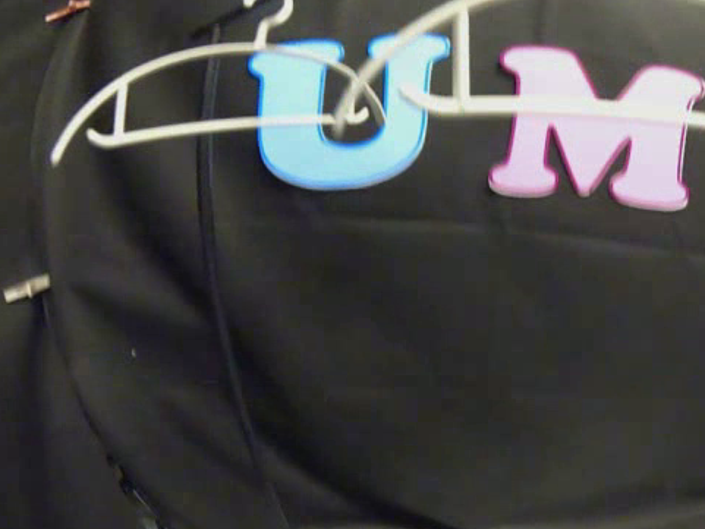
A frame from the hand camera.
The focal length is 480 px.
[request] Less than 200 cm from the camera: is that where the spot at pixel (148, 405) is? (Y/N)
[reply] Y
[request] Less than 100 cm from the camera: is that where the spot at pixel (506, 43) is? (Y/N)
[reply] Y
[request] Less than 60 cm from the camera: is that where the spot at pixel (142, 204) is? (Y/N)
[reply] N
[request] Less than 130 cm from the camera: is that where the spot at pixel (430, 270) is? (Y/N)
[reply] Y
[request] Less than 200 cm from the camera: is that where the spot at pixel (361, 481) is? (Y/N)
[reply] Y
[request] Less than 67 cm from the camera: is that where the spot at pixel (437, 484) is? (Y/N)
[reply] N
